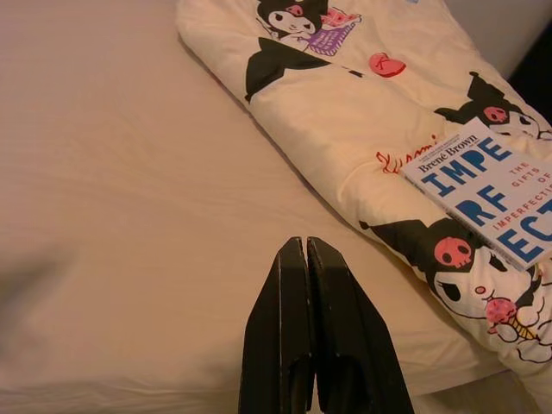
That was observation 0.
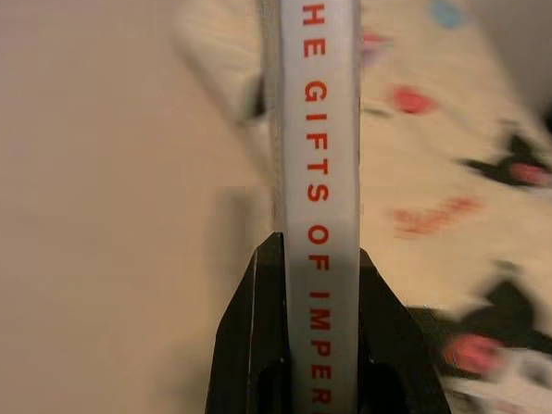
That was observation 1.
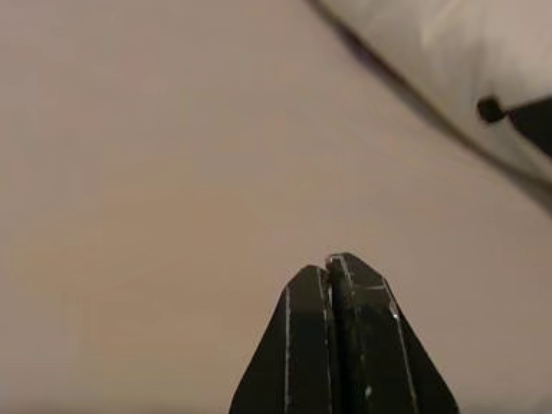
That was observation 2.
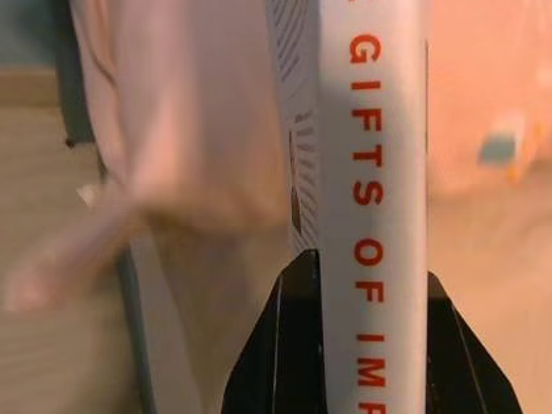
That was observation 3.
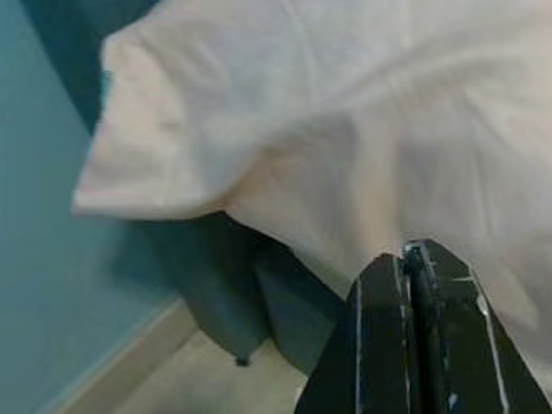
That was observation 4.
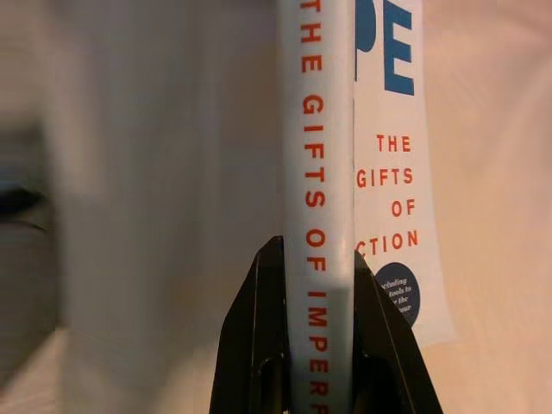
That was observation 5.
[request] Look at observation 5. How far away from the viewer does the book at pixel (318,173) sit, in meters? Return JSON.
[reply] {"value_m": 0.06}
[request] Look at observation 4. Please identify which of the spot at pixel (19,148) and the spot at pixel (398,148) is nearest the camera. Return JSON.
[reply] {"value": "spot at pixel (398,148)"}
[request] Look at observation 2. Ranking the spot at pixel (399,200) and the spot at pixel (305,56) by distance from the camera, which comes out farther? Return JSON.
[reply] {"value": "spot at pixel (305,56)"}
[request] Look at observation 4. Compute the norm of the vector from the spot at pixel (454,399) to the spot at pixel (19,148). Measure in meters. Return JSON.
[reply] {"value_m": 0.54}
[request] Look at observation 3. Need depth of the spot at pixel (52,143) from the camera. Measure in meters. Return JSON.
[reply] {"value_m": 0.85}
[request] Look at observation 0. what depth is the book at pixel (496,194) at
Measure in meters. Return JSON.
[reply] {"value_m": 0.48}
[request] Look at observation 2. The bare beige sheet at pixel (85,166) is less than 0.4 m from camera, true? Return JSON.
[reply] {"value": true}
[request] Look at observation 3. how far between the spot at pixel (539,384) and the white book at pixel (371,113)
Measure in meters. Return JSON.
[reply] {"value_m": 0.29}
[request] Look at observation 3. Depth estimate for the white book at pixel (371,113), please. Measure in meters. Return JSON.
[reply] {"value_m": 0.06}
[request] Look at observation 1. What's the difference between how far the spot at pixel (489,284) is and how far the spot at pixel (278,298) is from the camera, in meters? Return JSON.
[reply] {"value_m": 0.36}
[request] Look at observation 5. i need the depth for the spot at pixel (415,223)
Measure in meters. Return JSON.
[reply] {"value_m": 0.14}
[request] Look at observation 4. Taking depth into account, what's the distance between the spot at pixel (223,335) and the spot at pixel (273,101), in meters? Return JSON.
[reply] {"value_m": 0.50}
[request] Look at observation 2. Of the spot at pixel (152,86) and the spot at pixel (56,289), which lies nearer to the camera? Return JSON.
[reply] {"value": "spot at pixel (56,289)"}
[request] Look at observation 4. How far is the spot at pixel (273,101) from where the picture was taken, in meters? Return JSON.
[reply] {"value_m": 0.35}
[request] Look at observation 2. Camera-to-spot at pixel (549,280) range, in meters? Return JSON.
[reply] {"value_m": 0.32}
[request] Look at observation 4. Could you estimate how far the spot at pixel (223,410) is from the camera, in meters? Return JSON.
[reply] {"value_m": 0.82}
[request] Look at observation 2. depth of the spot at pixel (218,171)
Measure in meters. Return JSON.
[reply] {"value_m": 0.34}
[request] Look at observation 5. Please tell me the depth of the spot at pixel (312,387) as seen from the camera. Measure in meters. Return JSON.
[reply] {"value_m": 0.07}
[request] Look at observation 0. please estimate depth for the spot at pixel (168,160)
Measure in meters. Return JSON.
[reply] {"value_m": 0.56}
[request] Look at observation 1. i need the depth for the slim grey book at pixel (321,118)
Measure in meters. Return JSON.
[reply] {"value_m": 0.06}
